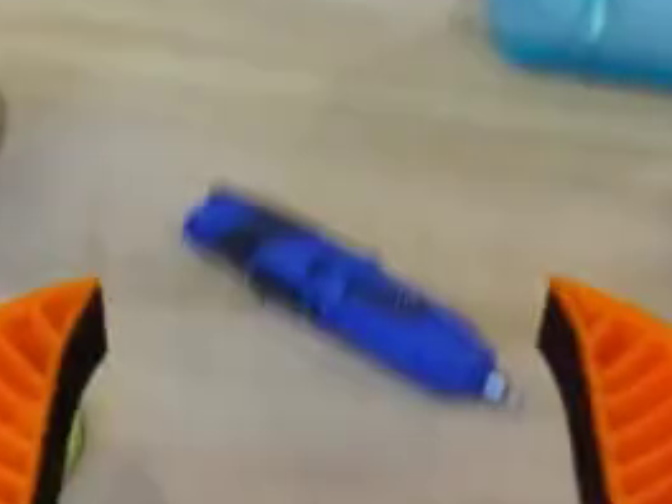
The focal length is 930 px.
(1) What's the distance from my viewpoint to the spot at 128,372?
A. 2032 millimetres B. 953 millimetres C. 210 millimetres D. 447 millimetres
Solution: D
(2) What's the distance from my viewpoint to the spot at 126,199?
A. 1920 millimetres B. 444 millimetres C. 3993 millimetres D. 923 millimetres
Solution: B
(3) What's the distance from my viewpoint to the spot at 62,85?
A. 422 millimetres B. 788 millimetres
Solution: A
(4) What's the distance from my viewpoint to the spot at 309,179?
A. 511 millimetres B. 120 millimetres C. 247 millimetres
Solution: A
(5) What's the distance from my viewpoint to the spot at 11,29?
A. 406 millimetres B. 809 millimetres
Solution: A
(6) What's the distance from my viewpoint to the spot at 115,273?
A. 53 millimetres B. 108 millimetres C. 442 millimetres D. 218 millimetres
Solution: C
